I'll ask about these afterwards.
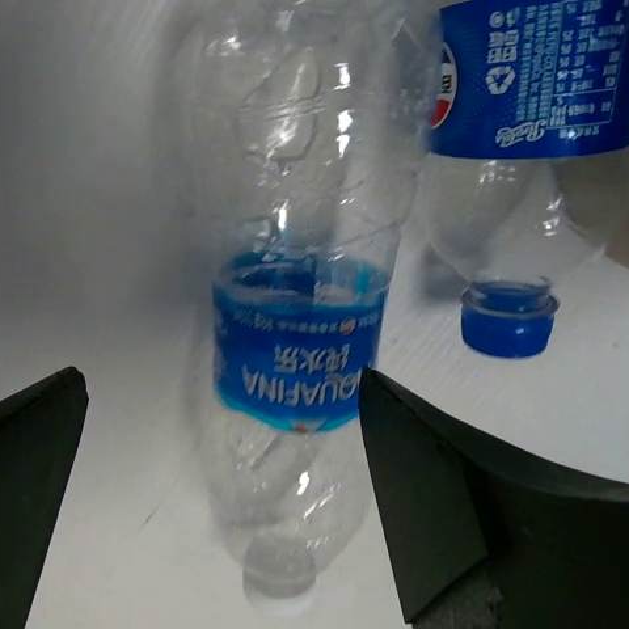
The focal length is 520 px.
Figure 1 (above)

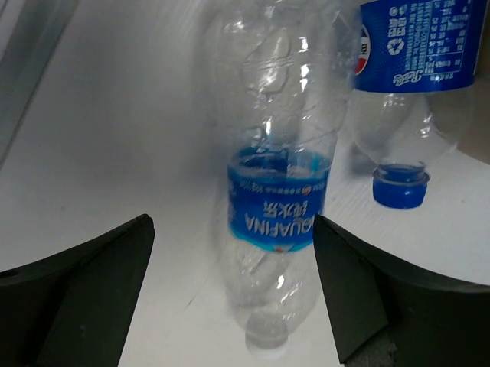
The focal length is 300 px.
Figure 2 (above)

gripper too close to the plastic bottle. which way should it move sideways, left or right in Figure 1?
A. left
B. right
A
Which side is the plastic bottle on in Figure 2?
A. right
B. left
A
